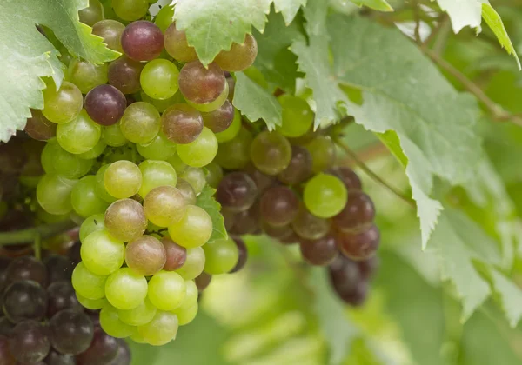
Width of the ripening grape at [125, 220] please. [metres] 0.017
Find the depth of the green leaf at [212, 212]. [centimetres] 44.4
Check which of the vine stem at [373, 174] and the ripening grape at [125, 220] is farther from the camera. vine stem
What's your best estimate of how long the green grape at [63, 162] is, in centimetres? 2.1
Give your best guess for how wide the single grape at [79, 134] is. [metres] 0.018
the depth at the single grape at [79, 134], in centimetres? 41.8
